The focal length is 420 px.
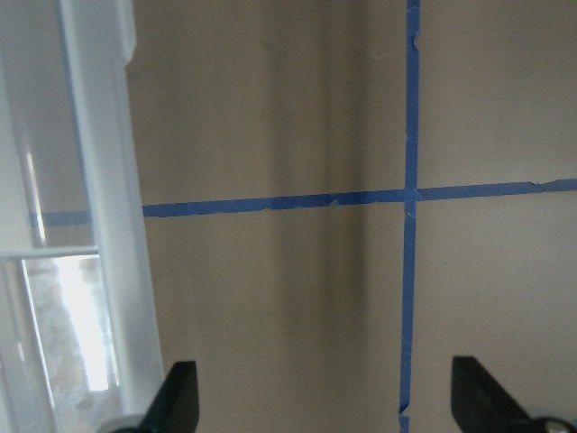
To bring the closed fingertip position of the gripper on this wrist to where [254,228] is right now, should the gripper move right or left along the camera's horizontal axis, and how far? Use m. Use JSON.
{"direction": "left", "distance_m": 0.039}

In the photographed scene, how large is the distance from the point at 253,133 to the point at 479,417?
237 mm

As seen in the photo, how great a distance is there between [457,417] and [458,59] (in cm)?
26.4

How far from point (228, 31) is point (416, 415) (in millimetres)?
362

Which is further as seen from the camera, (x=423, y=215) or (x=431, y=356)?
(x=431, y=356)

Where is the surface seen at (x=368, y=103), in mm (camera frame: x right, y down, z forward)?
(58, -85, 314)

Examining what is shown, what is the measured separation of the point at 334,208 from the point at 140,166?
0.149 m

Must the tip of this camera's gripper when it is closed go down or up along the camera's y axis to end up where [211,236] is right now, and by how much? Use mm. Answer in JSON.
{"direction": "up", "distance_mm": 42}

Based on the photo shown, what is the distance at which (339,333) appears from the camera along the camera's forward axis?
0.356 meters

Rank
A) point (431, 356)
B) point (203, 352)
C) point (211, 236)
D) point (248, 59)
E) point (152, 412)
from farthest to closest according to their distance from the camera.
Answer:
1. point (431, 356)
2. point (203, 352)
3. point (211, 236)
4. point (248, 59)
5. point (152, 412)

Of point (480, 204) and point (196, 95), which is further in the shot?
point (480, 204)

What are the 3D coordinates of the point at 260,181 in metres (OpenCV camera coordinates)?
(-0.023, -0.026, 0.318)

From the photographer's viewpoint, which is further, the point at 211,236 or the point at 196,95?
the point at 211,236

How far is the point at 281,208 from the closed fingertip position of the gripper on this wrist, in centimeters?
17.7

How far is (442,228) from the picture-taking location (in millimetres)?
345

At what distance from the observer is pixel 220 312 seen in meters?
0.338

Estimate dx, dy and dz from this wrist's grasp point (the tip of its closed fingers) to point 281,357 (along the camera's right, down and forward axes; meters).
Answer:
(-0.019, 0.061, 0.194)

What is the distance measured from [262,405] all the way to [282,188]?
19.0 cm

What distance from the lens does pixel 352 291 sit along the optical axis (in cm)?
34.8

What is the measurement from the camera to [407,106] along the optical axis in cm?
31.9

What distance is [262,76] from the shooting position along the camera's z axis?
0.987 feet

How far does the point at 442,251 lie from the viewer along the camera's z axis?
0.350m

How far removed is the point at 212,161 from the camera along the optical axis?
1.017ft

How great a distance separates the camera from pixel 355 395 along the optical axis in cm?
37.2

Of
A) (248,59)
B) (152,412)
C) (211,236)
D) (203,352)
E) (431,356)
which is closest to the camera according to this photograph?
(152,412)

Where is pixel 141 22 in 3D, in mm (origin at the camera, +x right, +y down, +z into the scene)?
(-100, -131, 283)

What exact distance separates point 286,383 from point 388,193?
18.3 cm
